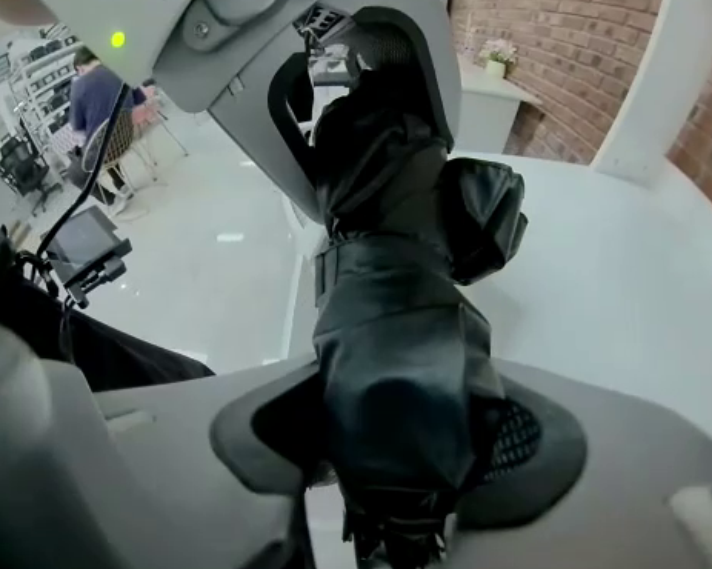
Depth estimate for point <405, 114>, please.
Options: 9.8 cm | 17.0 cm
9.8 cm
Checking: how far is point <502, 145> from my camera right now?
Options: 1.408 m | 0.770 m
0.770 m
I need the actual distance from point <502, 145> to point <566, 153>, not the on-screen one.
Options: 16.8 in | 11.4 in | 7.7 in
11.4 in
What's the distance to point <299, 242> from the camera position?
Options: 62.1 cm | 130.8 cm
62.1 cm
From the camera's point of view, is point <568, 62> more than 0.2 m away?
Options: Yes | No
Yes
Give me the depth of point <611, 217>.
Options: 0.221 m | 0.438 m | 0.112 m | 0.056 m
0.221 m
